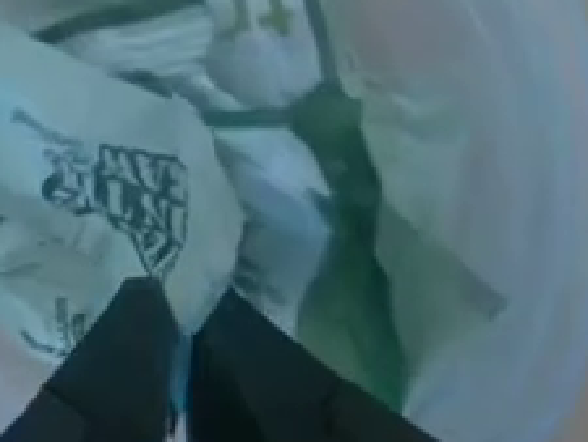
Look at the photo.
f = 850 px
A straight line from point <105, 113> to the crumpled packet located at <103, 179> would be 0.009 m long.
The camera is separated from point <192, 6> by 0.118 m.
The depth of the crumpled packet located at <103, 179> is 0.111 m.
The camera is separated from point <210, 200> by 0.112 m.
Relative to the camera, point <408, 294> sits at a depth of 0.125 m.
